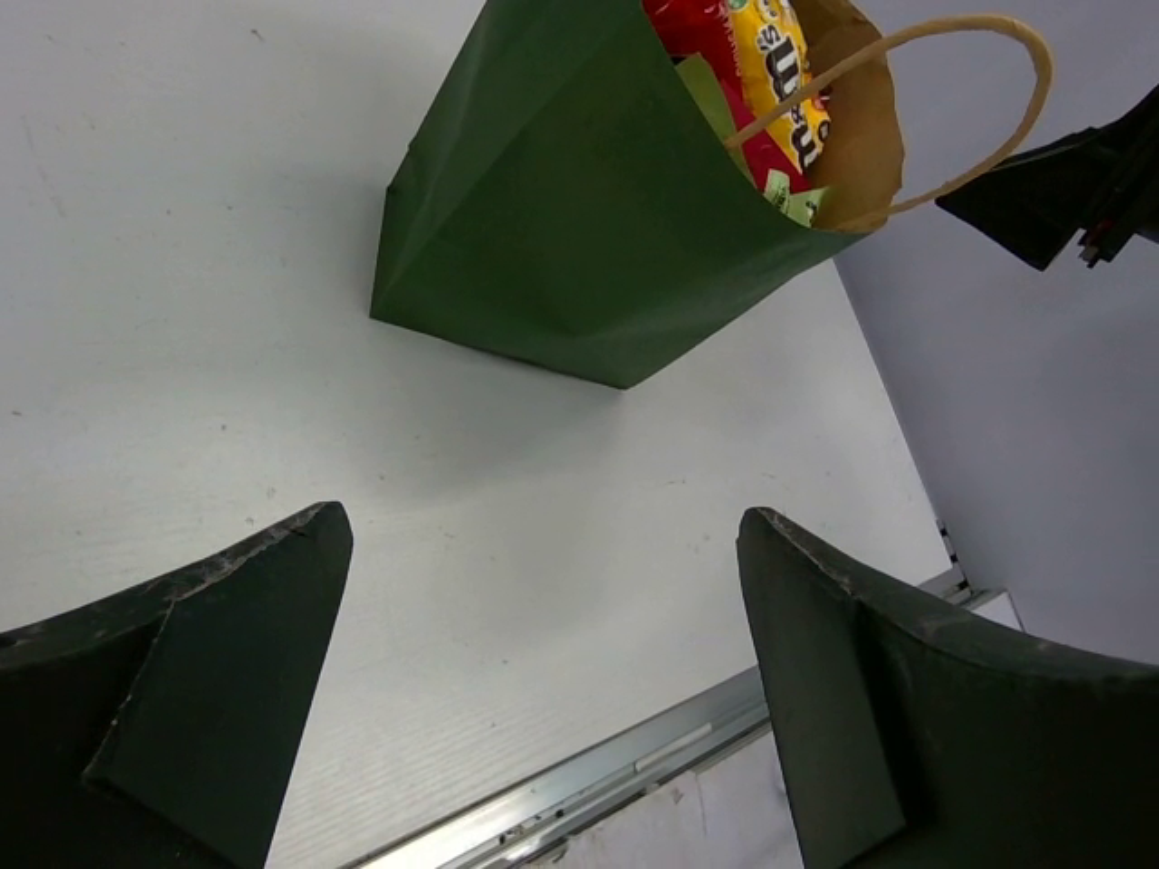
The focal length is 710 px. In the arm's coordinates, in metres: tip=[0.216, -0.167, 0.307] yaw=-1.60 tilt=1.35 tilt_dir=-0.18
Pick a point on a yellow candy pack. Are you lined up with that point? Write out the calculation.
Yellow candy pack: at (757, 55)
Where the gripper would land, going straight down: (253, 662)
Gap right in the picture ≈ 0.140 m
Gap up in the picture ≈ 0.277 m
Picture right, in the arm's axes = (cos(yaw), sin(yaw)) = (cos(-1.60), sin(-1.60)) = (-0.029, -1.000)
Picture up, in the arm's axes = (-sin(yaw), cos(yaw)) = (1.000, -0.029)
Move = gap right × picture right + gap up × picture up = 0.140 × (-0.029, -1.000) + 0.277 × (1.000, -0.029) = (0.273, -0.148) m
New position = tip + move = (0.216, -0.167) + (0.273, -0.148) = (0.489, -0.315) m
Distance to move = √(0.273² + (-0.148)²) = 0.311 m
Lined up (within 0.02 m)? 0.311 ≥ 0.02, so no
